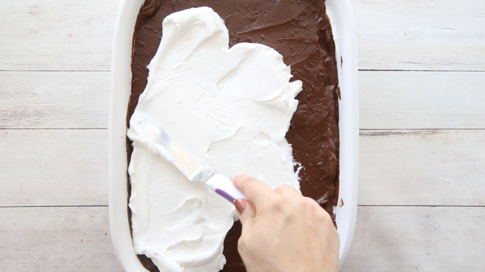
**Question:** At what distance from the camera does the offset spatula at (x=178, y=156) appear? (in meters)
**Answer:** 0.420 meters

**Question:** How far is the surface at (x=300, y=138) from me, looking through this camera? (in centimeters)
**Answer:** 45.2 centimeters

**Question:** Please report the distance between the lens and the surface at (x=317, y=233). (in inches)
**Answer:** 13.4 inches

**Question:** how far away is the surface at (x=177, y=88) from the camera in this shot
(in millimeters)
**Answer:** 433 millimeters

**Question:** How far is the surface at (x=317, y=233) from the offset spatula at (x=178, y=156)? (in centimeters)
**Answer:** 16.1 centimeters

